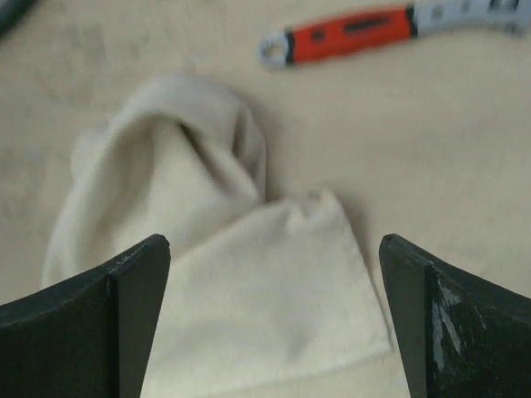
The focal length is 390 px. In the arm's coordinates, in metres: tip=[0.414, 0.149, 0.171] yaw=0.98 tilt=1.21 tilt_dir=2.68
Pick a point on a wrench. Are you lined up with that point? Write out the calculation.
Wrench: pixel (498, 4)
Where the gripper would land if lowered vertically: (344, 279)
Offset right in the image: about 0.128 m
Offset up in the image: about 0.199 m
Image right, in the arm's axes = (cos(yaw), sin(yaw)) = (cos(0.98), sin(0.98)) = (0.557, 0.830)
Image up, in the arm's axes = (-sin(yaw), cos(yaw)) = (-0.830, 0.557)
Move = offset right * image right + offset up * image up = 0.128 * (0.557, 0.830) + 0.199 * (-0.830, 0.557) = (-0.094, 0.217) m
Target = tip + move = (0.414, 0.149) + (-0.094, 0.217) = (0.320, 0.366) m
Length of the move = sqrt((-0.094)^2 + 0.217^2) = 0.236 m
Lined up (within 0.02 m)? 0.236 >= 0.02, so no
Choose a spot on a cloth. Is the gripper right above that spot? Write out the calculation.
Cloth: pixel (272, 317)
Where the gripper would land if lowered vertically: (344, 279)
Offset right in the image: about -0.053 m
Offset up in the image: about -0.027 m
Image right, in the arm's axes = (cos(yaw), sin(yaw)) = (cos(0.98), sin(0.98)) = (0.557, 0.830)
Image up, in the arm's axes = (-sin(yaw), cos(yaw)) = (-0.830, 0.557)
Move = offset right * image right + offset up * image up = -0.053 * (0.557, 0.830) + (-0.027) * (-0.830, 0.557) = (-0.007, -0.059) m
Target = tip + move = (0.414, 0.149) + (-0.007, -0.059) = (0.407, 0.090) m
Length of the move = sqrt((-0.007)^2 + (-0.059)^2) = 0.059 m
Lined up (within 0.02 m)? 0.059 >= 0.02, so no
